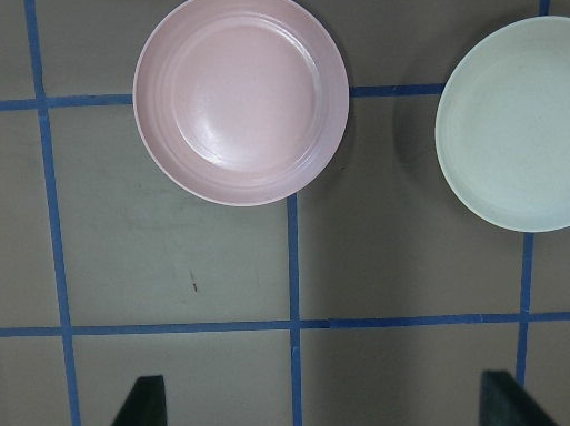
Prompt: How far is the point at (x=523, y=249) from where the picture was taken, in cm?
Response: I'd estimate 53.8cm.

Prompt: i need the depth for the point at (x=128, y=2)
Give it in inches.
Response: About 18.9in from the camera.

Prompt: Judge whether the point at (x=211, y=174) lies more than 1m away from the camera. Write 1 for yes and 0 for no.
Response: 0

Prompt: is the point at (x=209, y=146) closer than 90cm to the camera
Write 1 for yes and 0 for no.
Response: 1

